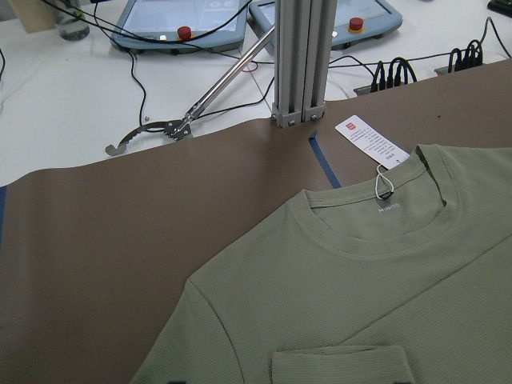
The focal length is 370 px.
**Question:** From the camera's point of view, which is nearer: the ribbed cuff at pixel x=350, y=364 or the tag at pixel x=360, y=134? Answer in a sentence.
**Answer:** Between the ribbed cuff at pixel x=350, y=364 and the tag at pixel x=360, y=134, the one that comes first in depth is the ribbed cuff.

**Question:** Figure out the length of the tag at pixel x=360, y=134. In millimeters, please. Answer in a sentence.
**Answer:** The longest side of the tag at pixel x=360, y=134 is approximately 95 millimeters.

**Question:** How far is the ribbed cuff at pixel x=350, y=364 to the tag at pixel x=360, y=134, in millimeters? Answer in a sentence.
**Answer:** Taking depth into account, the ribbed cuff at pixel x=350, y=364 and the tag at pixel x=360, y=134 are 294 millimeters apart.

